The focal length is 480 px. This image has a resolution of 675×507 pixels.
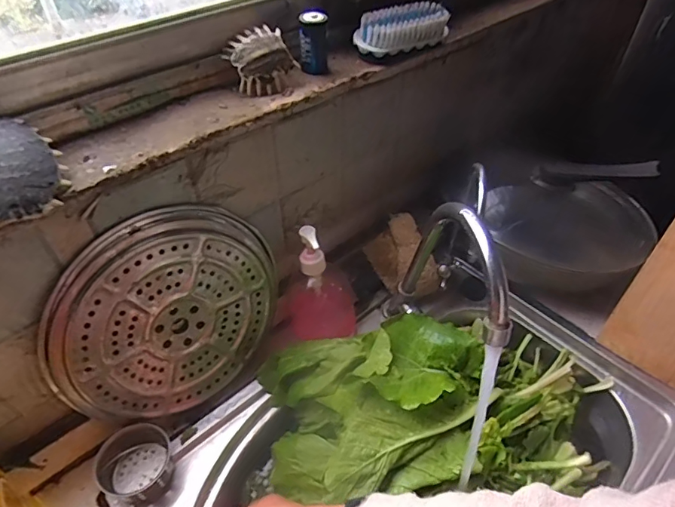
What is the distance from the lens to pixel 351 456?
20.02 inches

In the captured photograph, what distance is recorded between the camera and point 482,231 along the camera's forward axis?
0.41 meters

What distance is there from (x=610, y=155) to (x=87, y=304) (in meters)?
0.87

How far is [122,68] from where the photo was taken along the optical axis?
45.8 cm

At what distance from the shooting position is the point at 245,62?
19.85 inches

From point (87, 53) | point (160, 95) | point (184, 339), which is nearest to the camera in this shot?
point (87, 53)

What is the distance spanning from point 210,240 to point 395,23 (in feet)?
1.10

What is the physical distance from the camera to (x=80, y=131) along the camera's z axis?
455 mm

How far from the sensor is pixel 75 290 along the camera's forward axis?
1.470ft

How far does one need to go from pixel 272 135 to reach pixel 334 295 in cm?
21.1

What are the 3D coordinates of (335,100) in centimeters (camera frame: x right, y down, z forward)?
(-0.2, -17.8, 55.7)

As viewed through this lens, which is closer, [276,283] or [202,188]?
[202,188]

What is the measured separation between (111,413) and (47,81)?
0.33 m

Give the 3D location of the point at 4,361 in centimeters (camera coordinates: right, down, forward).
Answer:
(-30.1, 9.7, 44.4)

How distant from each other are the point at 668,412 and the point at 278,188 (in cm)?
55.9

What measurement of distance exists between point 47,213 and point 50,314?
0.11 metres

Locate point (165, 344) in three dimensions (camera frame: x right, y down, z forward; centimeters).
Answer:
(-18.8, 9.9, 52.8)

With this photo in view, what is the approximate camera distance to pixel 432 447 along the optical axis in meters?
0.53

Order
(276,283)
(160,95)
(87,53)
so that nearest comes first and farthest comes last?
(87,53) < (160,95) < (276,283)

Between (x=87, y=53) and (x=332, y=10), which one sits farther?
(x=332, y=10)

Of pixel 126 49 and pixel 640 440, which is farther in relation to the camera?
pixel 640 440

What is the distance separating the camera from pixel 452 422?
536 mm

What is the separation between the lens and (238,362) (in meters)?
0.60
